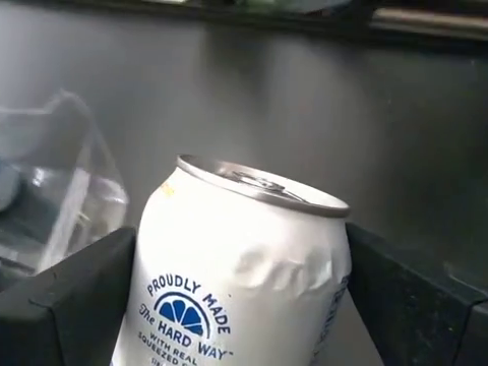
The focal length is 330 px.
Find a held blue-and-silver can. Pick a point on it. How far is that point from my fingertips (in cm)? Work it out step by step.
Where the fingertips would meet: pixel (239, 244), depth ≈ 11.0 cm
Held blue-and-silver can: pixel (236, 280), depth ≈ 7.7 cm
Forward = object depth − fingertip depth = 7.7 − 11.0 = -3.3 cm
Right of the fingertips ≈ -0.4 cm
Down from the fingertips ≈ 0.3 cm
Straight-line distance = √(forward² + right² + down²) = √((-3.3)² + (-0.4)² + 0.3²) = 3.3 cm
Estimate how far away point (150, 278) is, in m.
0.086
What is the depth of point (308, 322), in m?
0.083
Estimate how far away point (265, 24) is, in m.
0.355
